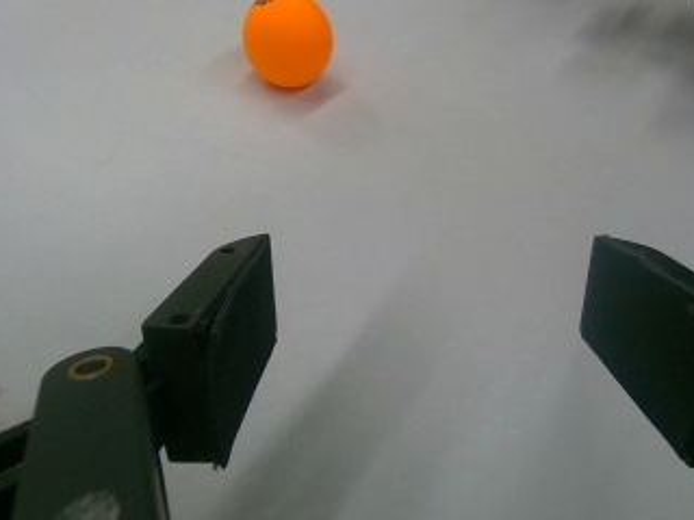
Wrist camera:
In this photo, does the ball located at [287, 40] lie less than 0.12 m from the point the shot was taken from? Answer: nope
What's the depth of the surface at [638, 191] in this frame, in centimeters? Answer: about 20.9 cm
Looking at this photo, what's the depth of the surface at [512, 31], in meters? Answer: about 0.284 m
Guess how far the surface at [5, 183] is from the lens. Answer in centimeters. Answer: about 17.9 cm
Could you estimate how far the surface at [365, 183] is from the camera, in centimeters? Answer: about 19.6 cm
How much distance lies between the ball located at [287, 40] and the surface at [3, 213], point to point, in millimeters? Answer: about 124 mm
